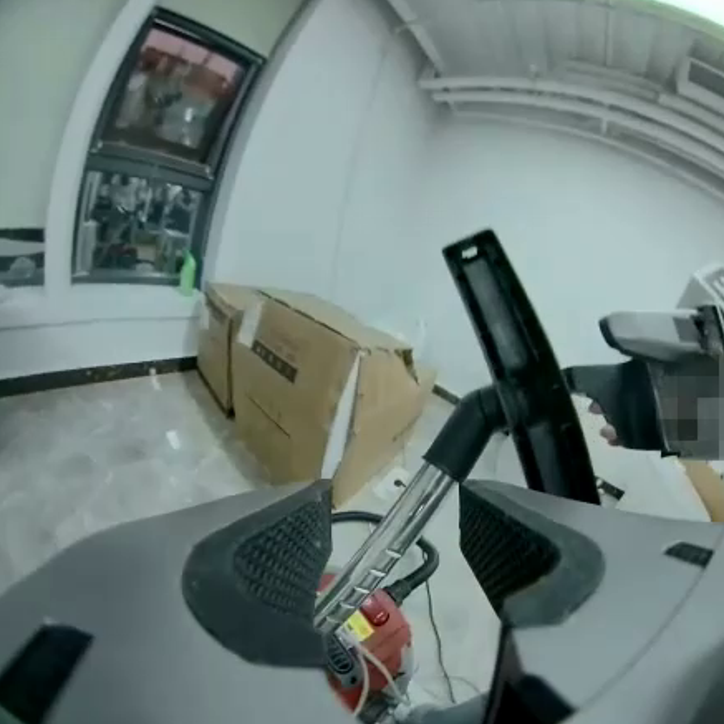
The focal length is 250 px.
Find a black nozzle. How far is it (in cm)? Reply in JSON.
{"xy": [512, 362], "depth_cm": 16.8}
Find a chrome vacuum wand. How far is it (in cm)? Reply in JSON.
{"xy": [411, 501], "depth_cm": 16.7}
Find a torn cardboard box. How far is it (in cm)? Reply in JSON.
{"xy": [299, 381], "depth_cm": 68.0}
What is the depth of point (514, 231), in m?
1.775
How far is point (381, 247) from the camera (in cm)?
209.5
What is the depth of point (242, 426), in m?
0.947
